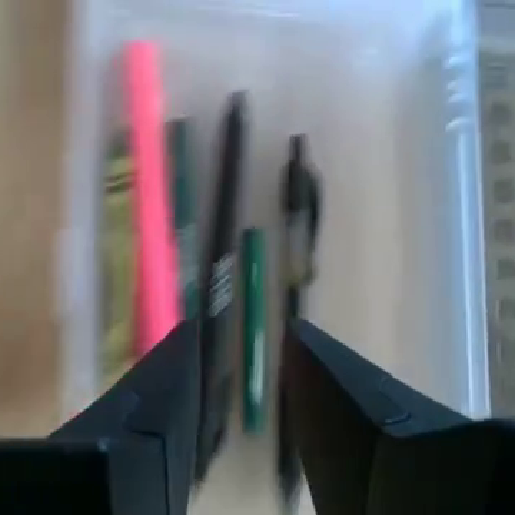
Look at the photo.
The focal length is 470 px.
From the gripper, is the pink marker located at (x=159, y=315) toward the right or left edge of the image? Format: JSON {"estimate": "left"}
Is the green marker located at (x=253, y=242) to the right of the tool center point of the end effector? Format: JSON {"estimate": true}
